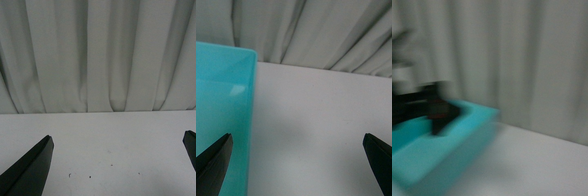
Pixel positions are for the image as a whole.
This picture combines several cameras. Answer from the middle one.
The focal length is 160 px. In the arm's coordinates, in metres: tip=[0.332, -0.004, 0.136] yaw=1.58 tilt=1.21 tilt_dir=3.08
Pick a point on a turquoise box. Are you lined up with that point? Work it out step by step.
Turquoise box: pixel (199, 102)
Where the gripper would land if lowered vertically: (256, 195)
Error right in the picture ≈ -0.138 m
Error up in the picture ≈ 0.162 m
Picture right, in the arm's axes = (cos(yaw), sin(yaw)) = (cos(1.58), sin(1.58)) = (-0.009, 1.000)
Picture up, in the arm's axes = (-sin(yaw), cos(yaw)) = (-1.000, -0.009)
Move = error right * picture right + error up * picture up = -0.138 * (-0.009, 1.000) + 0.162 * (-1.000, -0.009) = (-0.161, -0.139) m
Target = tip + move = (0.332, -0.004) + (-0.161, -0.139) = (0.171, -0.143) m
Length of the move = sqrt((-0.161)^2 + (-0.139)^2) = 0.213 m
Lined up (within 0.02 m)? 0.213 >= 0.02, so no
